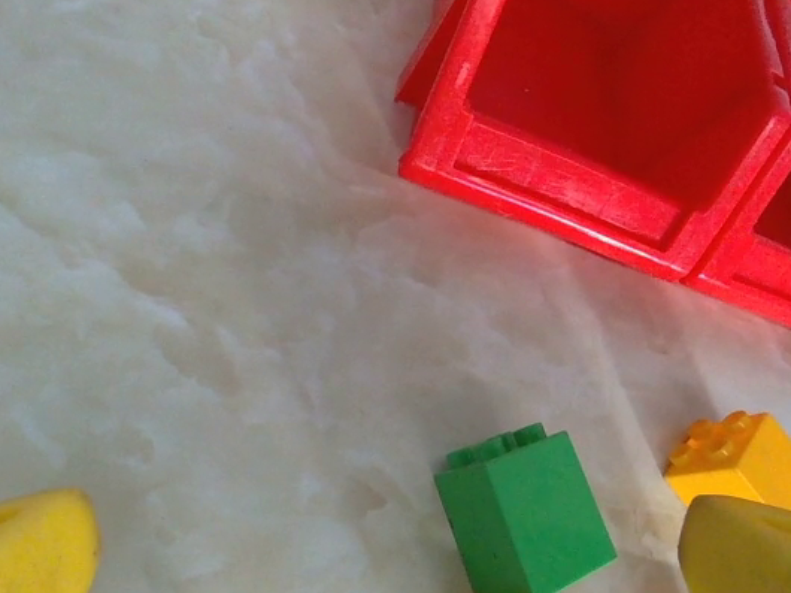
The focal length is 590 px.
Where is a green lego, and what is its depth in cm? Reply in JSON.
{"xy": [532, 535], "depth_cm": 15.8}
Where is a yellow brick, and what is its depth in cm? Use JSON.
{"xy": [743, 456], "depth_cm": 19.9}
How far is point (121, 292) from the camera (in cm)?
17.1
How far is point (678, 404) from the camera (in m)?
0.240
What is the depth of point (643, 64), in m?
0.276
